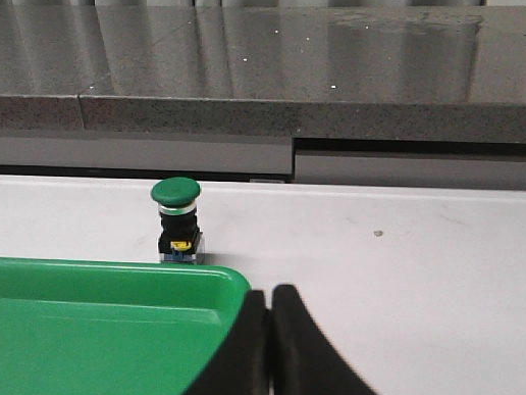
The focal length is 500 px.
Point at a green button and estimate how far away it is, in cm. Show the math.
Position in the image: (172, 192)
Endpoints: (151, 191), (200, 191)
Size in the image = 200 - 151 = 49 px
Physical size: about 3.7 cm
Distance = focal length * physical size / size in the image = 500 * 3.7 / 49 = 37.8 cm
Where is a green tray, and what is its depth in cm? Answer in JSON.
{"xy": [66, 352], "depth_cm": 34.2}
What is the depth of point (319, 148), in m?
0.548
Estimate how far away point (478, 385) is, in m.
0.315
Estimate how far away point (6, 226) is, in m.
0.490
